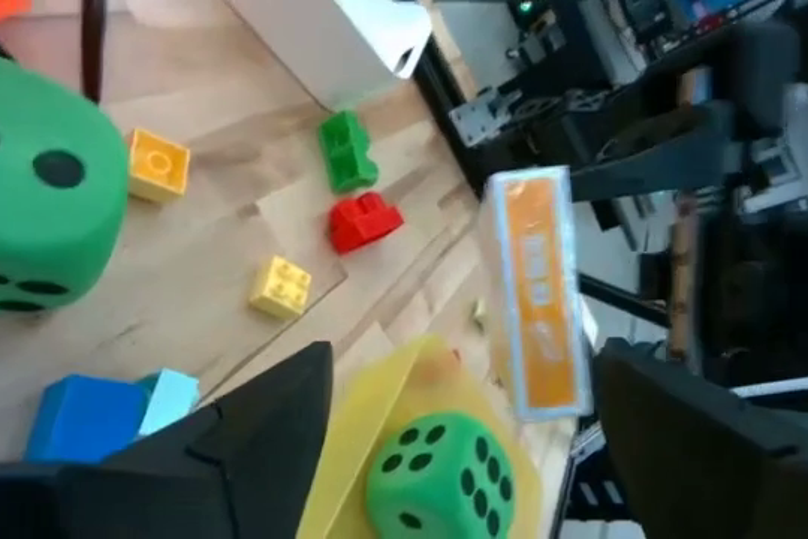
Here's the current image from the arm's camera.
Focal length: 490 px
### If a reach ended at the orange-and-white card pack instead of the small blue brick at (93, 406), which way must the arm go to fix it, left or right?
left

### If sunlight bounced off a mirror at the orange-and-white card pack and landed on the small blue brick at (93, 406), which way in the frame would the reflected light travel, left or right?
left

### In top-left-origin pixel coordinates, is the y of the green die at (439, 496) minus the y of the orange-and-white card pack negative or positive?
positive

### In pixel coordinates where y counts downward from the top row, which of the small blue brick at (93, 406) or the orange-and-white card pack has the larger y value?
the small blue brick

